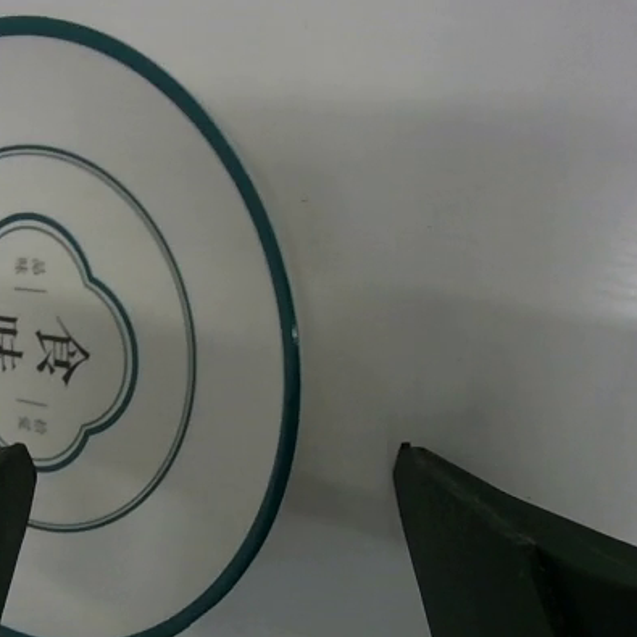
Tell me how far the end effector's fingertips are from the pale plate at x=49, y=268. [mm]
82mm.
